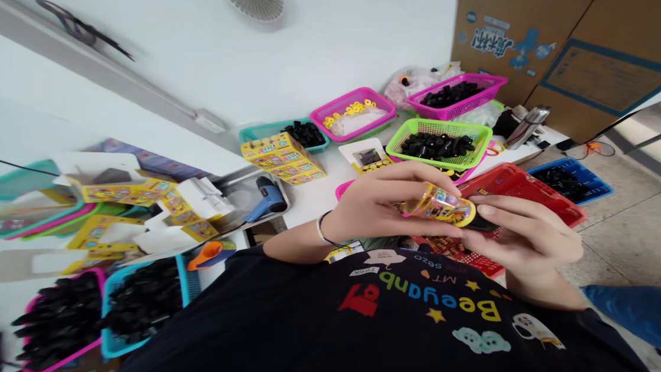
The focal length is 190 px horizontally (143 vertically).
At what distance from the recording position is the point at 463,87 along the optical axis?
27.67 inches

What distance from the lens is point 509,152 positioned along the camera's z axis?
0.621 meters

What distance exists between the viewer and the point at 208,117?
1006 mm

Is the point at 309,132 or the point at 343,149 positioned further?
the point at 309,132

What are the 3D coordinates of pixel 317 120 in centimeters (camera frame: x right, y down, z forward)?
(-4.2, -39.8, 98.1)

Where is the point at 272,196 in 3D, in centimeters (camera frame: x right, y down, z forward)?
(-22.5, 6.5, 92.8)

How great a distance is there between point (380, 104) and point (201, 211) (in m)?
1.026

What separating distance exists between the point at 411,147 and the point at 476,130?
0.281 metres

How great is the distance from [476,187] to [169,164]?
1.441 meters

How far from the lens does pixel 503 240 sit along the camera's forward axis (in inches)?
4.78

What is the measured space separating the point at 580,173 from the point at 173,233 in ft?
7.323

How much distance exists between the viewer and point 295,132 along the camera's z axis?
3.519ft

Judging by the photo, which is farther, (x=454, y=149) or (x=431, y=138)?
(x=431, y=138)

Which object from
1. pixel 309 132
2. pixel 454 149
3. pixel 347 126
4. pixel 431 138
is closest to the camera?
pixel 454 149

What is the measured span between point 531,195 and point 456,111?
0.551 meters

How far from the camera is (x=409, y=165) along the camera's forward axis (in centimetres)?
14.2

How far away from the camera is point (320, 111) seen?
0.999m

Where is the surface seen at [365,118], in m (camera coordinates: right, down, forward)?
(0.167, -0.417, 0.908)

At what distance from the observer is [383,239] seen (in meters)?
1.154

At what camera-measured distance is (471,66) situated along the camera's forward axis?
29.87 inches

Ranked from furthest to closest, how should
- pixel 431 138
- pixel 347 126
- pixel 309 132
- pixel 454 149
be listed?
1. pixel 309 132
2. pixel 347 126
3. pixel 431 138
4. pixel 454 149

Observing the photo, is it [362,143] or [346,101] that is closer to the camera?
[362,143]

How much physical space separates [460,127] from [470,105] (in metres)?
0.111
